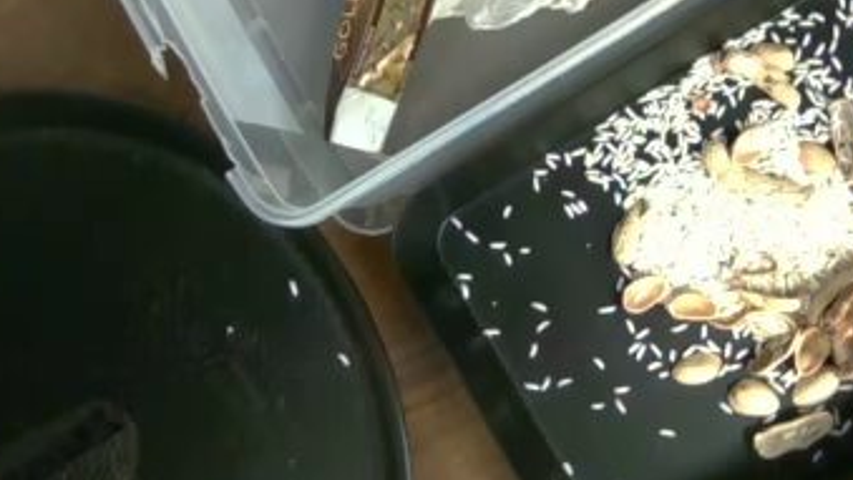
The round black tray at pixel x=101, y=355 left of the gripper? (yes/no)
yes

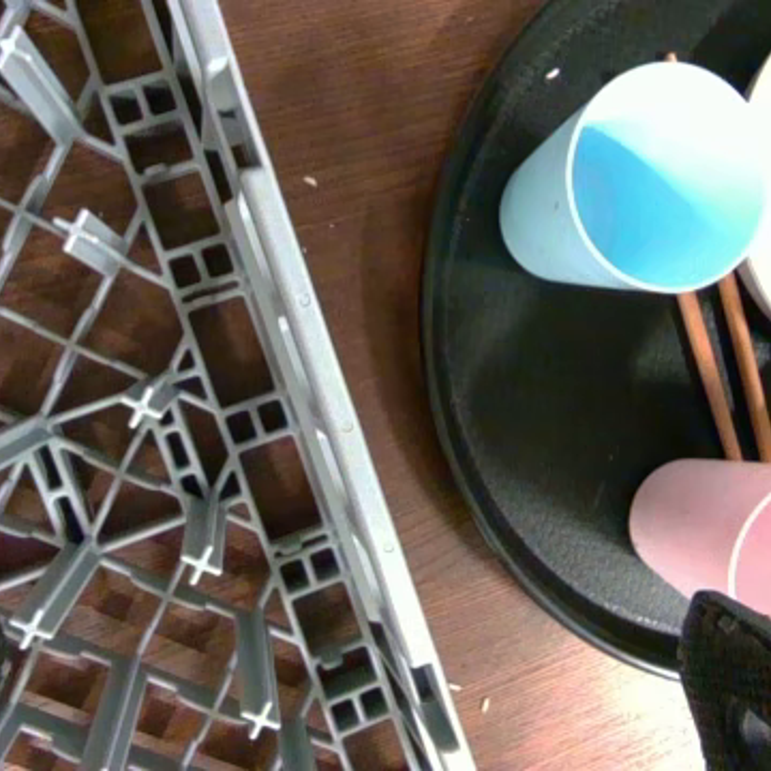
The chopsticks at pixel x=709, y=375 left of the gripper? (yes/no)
no

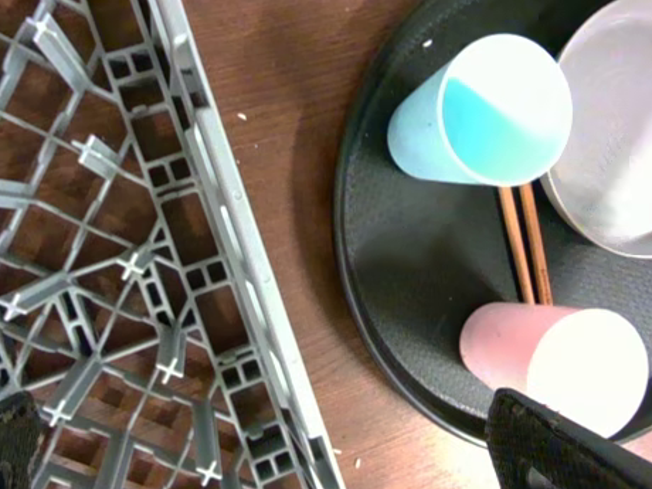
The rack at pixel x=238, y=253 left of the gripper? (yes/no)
yes

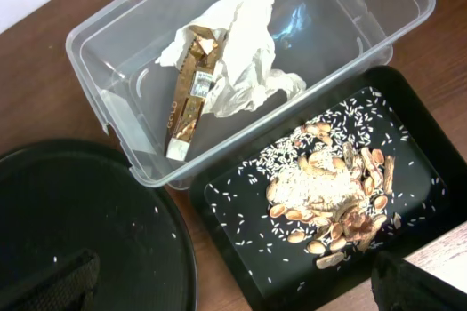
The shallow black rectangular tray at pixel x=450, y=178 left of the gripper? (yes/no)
no

